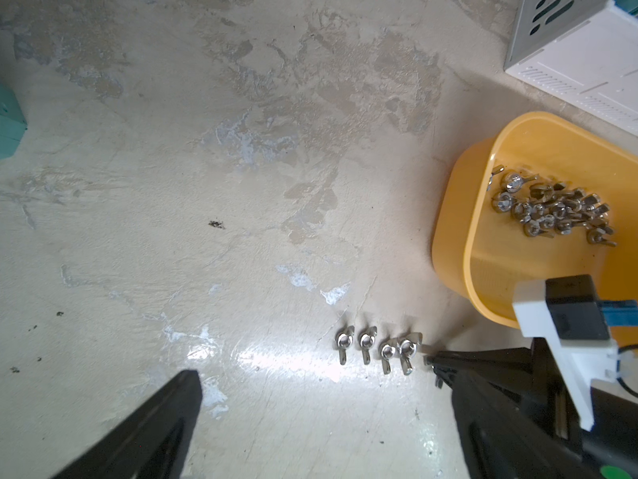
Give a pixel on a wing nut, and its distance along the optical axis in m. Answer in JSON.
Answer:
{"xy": [408, 349], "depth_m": 0.269}

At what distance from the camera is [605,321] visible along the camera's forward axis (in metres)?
0.168

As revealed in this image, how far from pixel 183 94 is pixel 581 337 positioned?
0.343 meters

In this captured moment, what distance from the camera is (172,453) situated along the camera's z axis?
0.082m

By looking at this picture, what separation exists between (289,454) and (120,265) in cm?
21.7

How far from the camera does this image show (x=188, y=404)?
88 millimetres

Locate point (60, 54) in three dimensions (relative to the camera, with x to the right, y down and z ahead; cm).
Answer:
(-19.5, -13.1, 20.7)

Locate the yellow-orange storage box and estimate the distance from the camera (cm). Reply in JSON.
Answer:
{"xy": [468, 248], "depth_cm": 19.9}

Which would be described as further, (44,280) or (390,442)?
(390,442)

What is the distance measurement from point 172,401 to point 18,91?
0.867ft

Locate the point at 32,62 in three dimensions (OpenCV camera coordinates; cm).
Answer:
(-21.3, -12.3, 20.5)

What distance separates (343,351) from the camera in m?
0.254

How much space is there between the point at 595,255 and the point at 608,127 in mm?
142

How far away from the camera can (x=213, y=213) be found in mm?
234

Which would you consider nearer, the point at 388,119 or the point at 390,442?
the point at 388,119

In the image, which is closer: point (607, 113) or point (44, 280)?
point (44, 280)

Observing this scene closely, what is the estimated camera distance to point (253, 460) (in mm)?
251

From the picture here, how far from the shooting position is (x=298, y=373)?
0.834ft

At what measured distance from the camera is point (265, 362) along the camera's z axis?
0.816 feet
